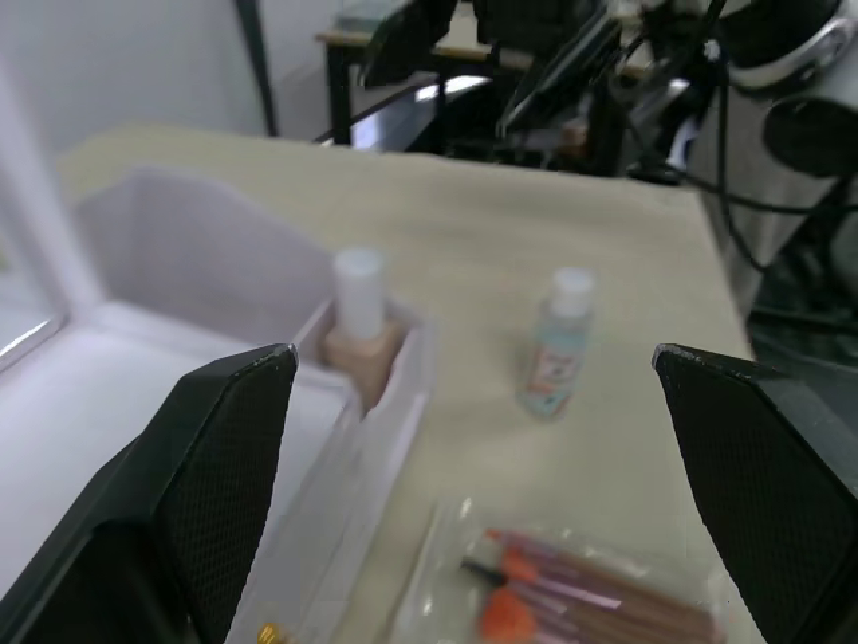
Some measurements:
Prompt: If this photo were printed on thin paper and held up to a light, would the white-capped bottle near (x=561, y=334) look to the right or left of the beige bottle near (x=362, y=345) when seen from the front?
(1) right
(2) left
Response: 1

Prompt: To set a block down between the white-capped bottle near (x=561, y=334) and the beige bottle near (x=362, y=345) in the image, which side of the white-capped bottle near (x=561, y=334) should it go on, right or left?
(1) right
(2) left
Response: 2

